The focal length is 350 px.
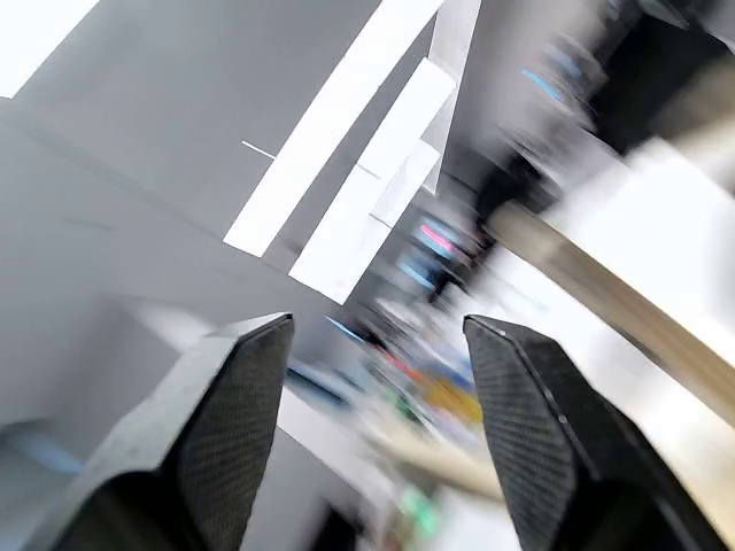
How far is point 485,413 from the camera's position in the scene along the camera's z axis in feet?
0.276

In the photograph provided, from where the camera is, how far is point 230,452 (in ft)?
0.209

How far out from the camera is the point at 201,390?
5.9cm

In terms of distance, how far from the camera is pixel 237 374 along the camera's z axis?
0.066 meters

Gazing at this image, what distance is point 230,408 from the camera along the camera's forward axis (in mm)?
64

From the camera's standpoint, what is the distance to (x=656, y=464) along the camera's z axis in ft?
0.175

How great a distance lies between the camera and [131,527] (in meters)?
0.050

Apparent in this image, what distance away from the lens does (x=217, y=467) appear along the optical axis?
0.196 ft
